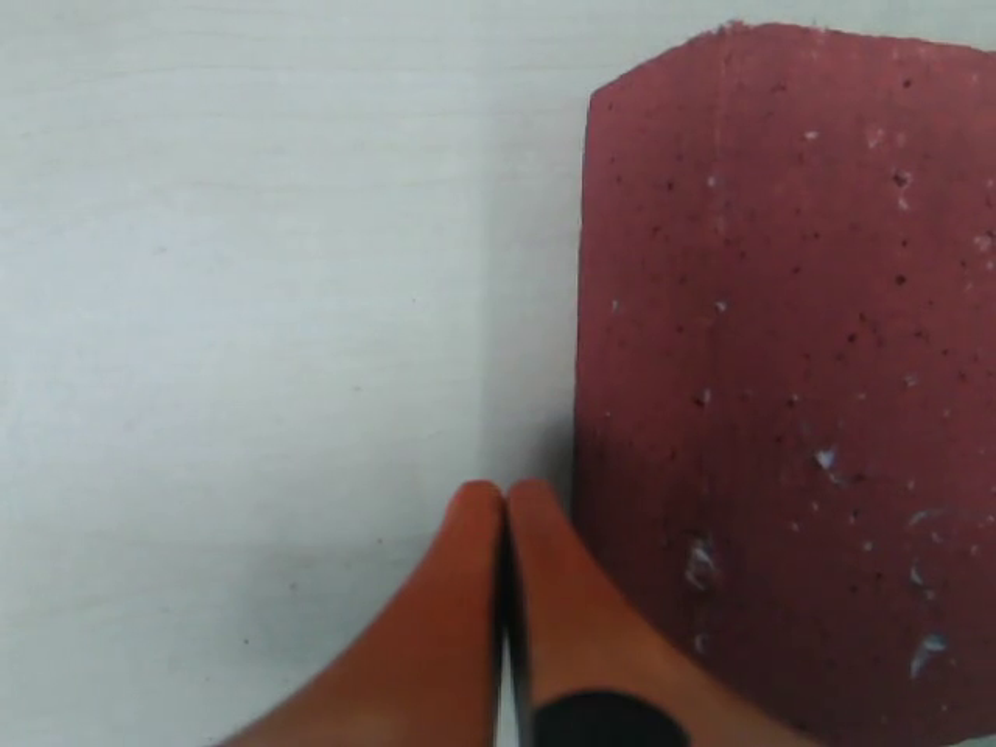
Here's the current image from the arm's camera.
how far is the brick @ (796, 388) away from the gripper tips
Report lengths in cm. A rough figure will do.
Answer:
That's about 5 cm.
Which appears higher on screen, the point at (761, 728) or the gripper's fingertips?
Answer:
The gripper's fingertips are higher in the image.
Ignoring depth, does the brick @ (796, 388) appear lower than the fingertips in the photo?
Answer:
No.
